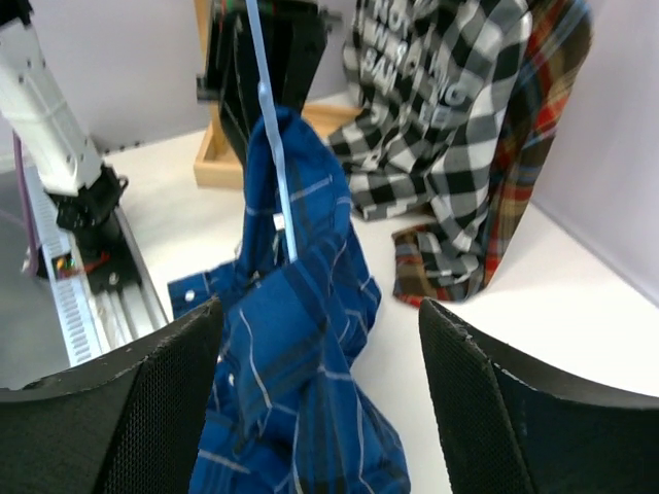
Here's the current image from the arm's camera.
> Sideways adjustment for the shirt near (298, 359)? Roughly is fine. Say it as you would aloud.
one centimetre left
